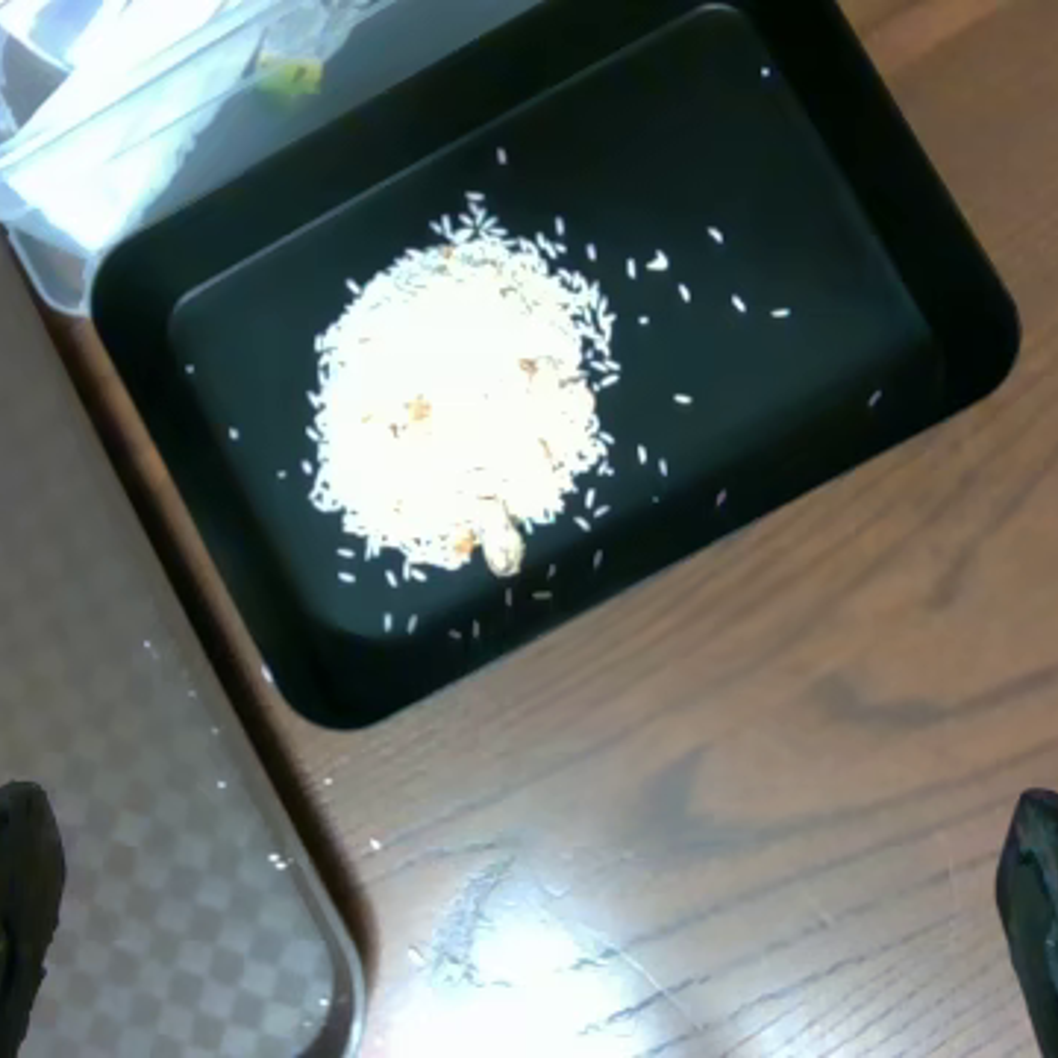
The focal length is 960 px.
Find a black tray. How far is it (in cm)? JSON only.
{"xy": [686, 116], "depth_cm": 35.1}
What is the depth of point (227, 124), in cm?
33.8
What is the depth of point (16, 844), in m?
0.089
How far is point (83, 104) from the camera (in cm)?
26.8
